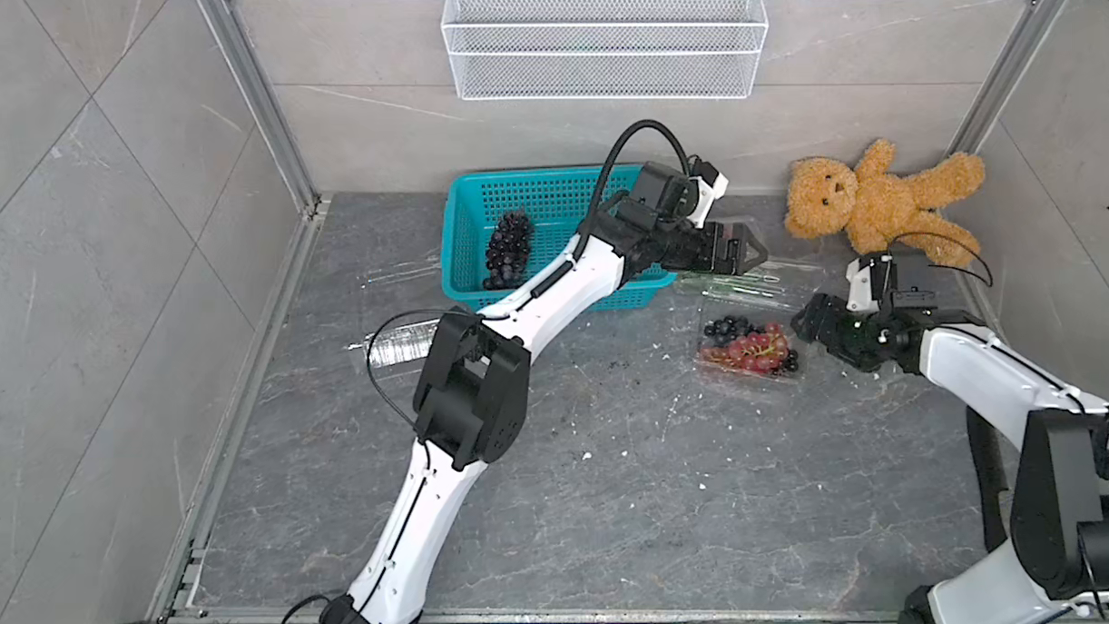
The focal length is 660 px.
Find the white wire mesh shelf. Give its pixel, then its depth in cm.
(503, 47), 90.0 cm
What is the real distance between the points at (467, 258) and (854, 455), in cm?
65.2
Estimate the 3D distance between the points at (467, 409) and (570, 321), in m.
0.138
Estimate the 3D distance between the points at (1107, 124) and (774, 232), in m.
0.488
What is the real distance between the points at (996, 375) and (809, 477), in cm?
39.5
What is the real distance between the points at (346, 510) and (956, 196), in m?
1.049
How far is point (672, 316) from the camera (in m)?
1.064
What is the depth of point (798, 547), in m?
0.844
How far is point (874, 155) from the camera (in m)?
1.148
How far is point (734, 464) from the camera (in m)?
0.911
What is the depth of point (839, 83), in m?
1.089
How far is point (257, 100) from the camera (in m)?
1.063
